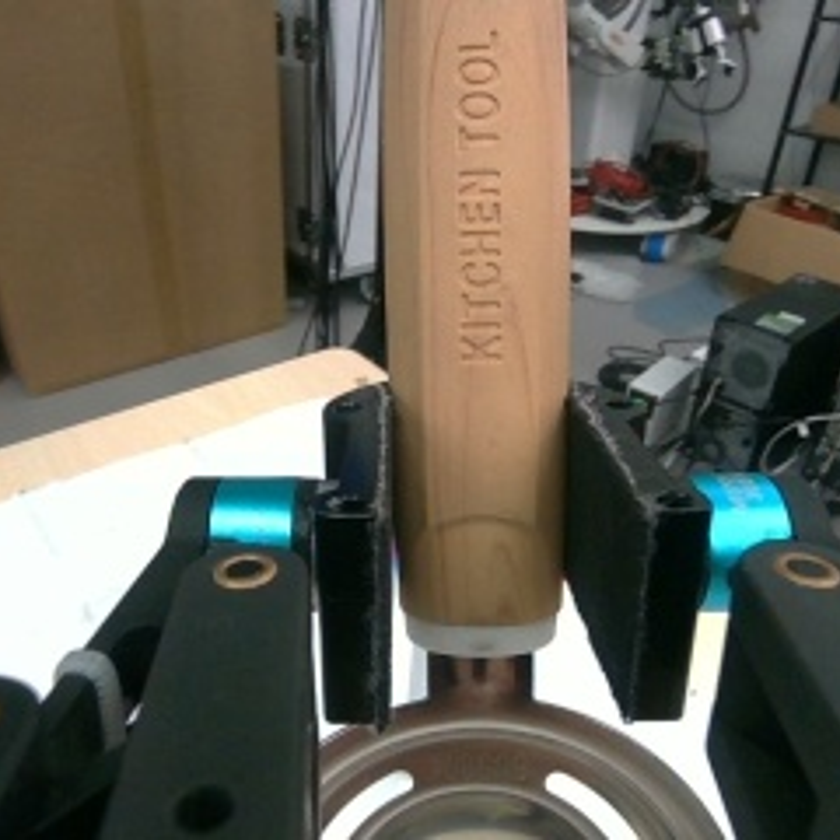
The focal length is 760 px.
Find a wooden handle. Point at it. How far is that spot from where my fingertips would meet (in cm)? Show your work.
Where the fingertips would meet: pixel (458, 463), depth ≈ 11.2 cm
Wooden handle: pixel (474, 50), depth ≈ 9.1 cm
Forward = object depth - fingertip depth = 9.1 - 11.2 = -2.1 cm
Right of the fingertips ≈ 0.0 cm
Down from the fingertips ≈ -5.1 cm
Total distance = √(forward² + right² + down²) = √((-2.1)² + 0.0² + (-5.1)²) = 5.5 cm
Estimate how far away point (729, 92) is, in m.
3.121
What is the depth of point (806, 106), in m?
2.904
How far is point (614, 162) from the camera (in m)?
2.956
